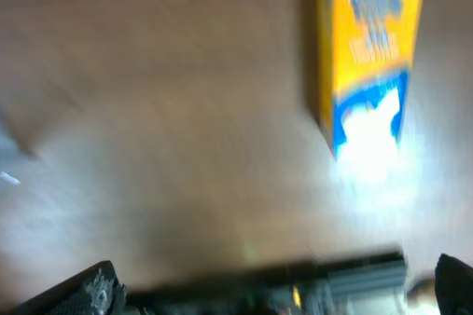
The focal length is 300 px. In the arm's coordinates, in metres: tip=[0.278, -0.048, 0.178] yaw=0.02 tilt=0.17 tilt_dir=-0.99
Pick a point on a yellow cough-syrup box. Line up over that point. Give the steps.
Yellow cough-syrup box: pixel (367, 27)
Going straight down, the gripper lands at: (244, 84)
Offset right in the picture ≈ 0.080 m
Offset up in the picture ≈ 0.050 m
Picture right, in the arm's axes = (cos(yaw), sin(yaw)) = (cos(0.02), sin(0.02)) = (1.000, 0.020)
Picture up, in the arm's axes = (-sin(yaw), cos(yaw)) = (-0.020, 1.000)
Move = offset right * picture right + offset up * picture up = 0.080 * (1.000, 0.020) + 0.050 * (-0.020, 1.000) = (0.079, 0.052) m
Target = tip + move = (0.278, -0.048) + (0.079, 0.052) = (0.357, 0.004) m
Length of the move = sqrt(0.079^2 + 0.052^2) = 0.095 m
Already lined up (within 0.02 m)? 0.095 >= 0.02, so no
